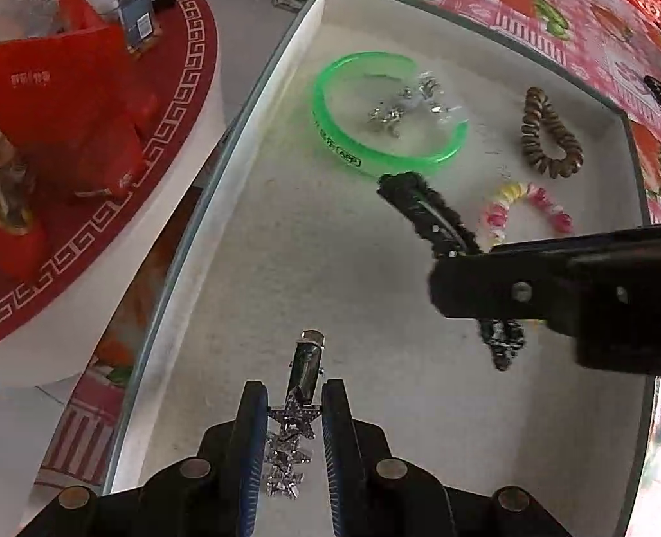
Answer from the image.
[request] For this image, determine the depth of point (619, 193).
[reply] Maybe 19.2 centimetres.
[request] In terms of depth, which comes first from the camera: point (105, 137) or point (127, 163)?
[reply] Going with point (105, 137).
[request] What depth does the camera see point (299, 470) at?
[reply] I'd say 13.0 centimetres.
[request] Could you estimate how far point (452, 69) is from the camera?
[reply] The depth is 21.0 centimetres.
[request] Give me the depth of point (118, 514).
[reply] Depth: 6.0 centimetres.
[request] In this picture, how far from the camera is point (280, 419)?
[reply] Roughly 12.8 centimetres.
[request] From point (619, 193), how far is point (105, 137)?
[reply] 38.2 centimetres or so.
